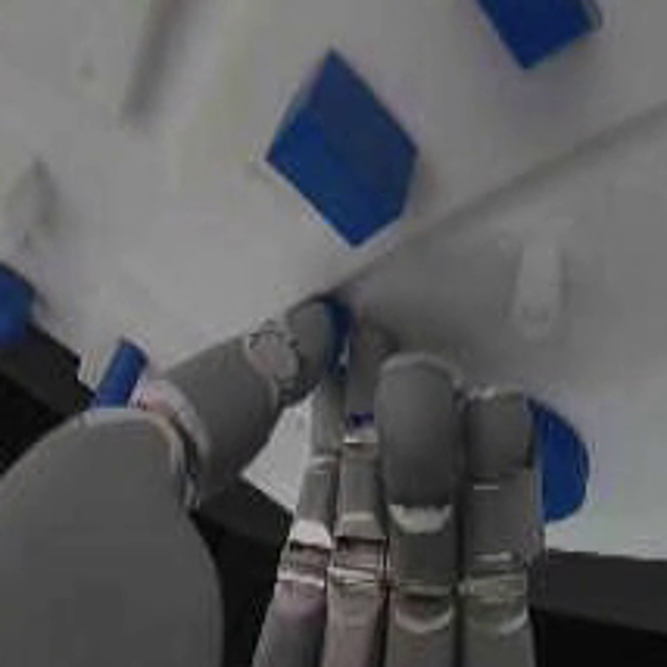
* **sensor-to-point (581, 603) distance:** 0.235 m
* **closest between point (76, 263) and point (144, 79):** Point (144, 79)
* **direct distance point (144, 79)–point (113, 194):** 0.051 m
